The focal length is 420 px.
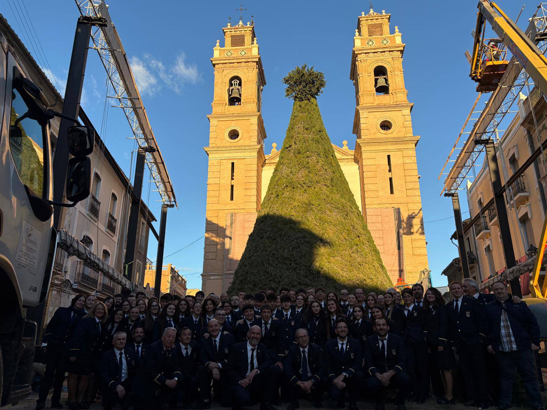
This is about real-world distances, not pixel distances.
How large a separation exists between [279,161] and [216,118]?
18.0 metres

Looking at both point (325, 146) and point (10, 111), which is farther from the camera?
point (325, 146)

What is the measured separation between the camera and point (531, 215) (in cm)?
1977

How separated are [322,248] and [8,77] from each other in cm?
867

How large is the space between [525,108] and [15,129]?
806 inches

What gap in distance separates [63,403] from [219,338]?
8.46 ft

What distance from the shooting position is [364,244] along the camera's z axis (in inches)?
462

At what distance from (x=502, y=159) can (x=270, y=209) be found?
583 inches

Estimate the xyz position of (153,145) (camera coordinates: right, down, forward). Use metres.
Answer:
(-5.26, -2.62, 18.38)

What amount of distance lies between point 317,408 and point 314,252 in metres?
5.40

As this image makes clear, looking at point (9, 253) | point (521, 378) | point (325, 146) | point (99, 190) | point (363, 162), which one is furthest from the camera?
point (363, 162)

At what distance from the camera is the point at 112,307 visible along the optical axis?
7.84 meters

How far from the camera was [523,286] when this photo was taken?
18943mm

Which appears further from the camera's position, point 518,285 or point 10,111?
point 518,285

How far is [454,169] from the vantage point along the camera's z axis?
72.7 ft

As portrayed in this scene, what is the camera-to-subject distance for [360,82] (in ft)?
97.5

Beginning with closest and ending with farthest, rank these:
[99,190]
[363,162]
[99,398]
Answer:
[99,398], [99,190], [363,162]

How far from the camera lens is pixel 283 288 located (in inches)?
351

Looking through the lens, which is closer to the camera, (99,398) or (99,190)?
(99,398)

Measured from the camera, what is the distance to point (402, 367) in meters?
5.90

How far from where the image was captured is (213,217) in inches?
1109

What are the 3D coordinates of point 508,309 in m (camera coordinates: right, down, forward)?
(3.38, 1.50, 6.02)

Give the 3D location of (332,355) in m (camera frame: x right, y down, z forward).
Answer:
(0.86, 2.22, 6.19)
